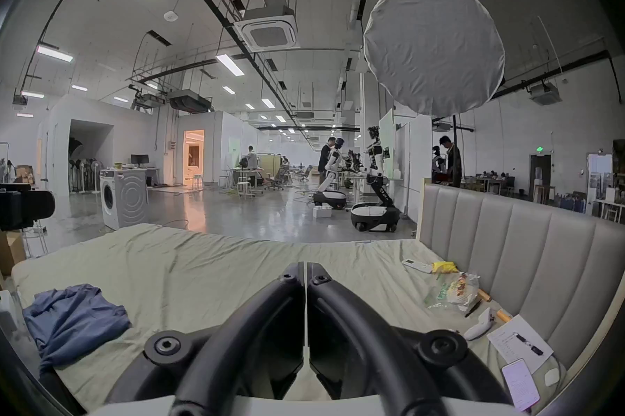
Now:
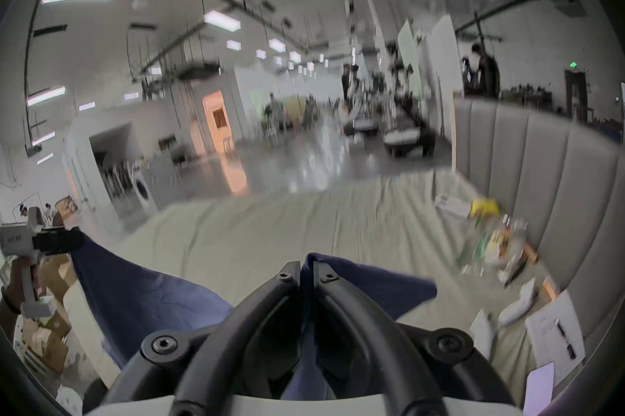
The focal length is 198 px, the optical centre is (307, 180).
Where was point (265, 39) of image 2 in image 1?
[260, 94]
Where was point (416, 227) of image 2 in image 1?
[388, 278]
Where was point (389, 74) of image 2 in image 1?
[366, 153]
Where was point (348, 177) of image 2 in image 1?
[312, 241]
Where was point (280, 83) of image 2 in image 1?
[259, 139]
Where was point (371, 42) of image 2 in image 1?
[352, 121]
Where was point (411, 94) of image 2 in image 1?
[383, 174]
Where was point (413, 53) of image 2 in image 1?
[391, 138]
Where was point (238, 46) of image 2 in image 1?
[232, 93]
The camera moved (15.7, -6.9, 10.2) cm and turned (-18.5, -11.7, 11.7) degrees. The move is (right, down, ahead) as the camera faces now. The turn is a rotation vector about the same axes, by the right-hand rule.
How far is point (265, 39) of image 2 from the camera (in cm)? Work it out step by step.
In image 1: (260, 94)
Lens distortion: too large to triangulate
Depth by eye ≈ 609.5 cm
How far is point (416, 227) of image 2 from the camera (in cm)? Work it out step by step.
In image 1: (388, 278)
Lens distortion: too large to triangulate
Depth by eye ≈ 56.5 cm
